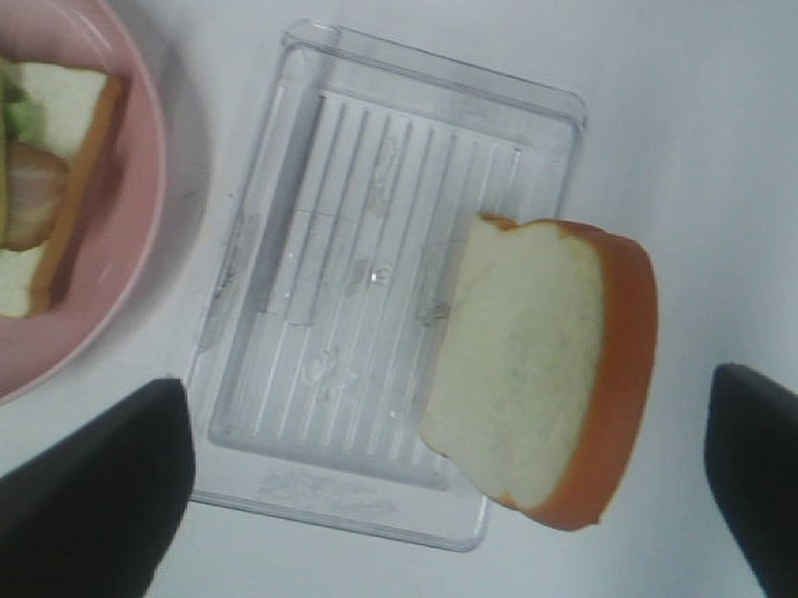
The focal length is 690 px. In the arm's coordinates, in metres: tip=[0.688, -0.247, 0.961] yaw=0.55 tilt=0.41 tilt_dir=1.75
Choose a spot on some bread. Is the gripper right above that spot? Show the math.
Bread: at (537, 396)
Spot straight below the gripper: (362, 313)
Error right in the image ≈ 0.052 m
Error up in the image ≈ -0.019 m
Image right, in the arm's axes = (cos(yaw), sin(yaw)) = (cos(0.55), sin(0.55)) = (0.853, 0.523)
Image up, in the arm's axes = (-sin(yaw), cos(yaw)) = (-0.523, 0.853)
Move = error right × image right + error up × image up = 0.052 × (0.853, 0.523) + (-0.019) × (-0.523, 0.853) = (0.054, 0.011) m
New position = tip + move = (0.688, -0.247) + (0.054, 0.011) = (0.742, -0.236) m
Distance to move = √(0.054² + 0.011²) = 0.055 m
Lined up (within 0.02 m)? 0.055 ≥ 0.02, so no
